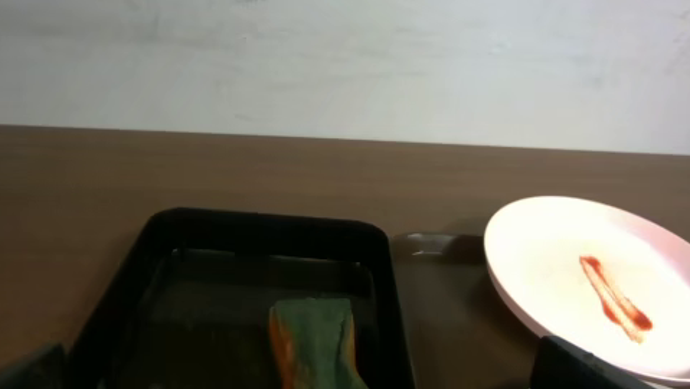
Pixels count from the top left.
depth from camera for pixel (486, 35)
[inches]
23.4in.
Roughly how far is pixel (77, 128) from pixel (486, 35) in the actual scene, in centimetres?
53.1cm.
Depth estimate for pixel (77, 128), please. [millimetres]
576mm.
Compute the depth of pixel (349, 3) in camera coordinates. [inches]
21.9in.
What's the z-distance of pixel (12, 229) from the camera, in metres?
0.383m.
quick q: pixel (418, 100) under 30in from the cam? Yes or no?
Yes.
